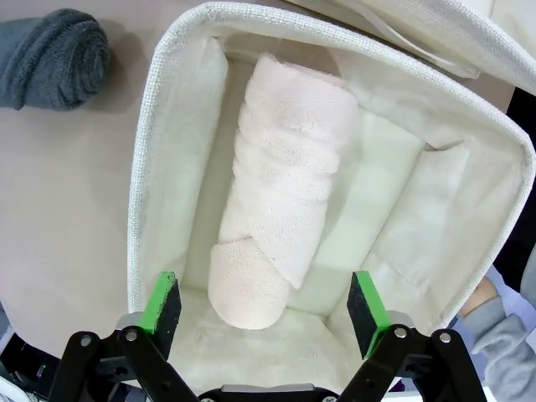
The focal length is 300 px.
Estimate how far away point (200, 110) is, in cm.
18.2
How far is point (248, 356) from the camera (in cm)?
26.9
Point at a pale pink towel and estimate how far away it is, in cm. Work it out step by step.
Location: (280, 221)
Edges: (231, 185), (327, 210)
Span in pixels = √((327 − 231)² + (210 − 185)²) = 99 px
Physical span ≈ 6.7 cm
Distance = focal length × physical span ÷ span in pixels = 300 × 6.7 ÷ 99 = 20.3 cm
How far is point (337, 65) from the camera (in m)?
0.157
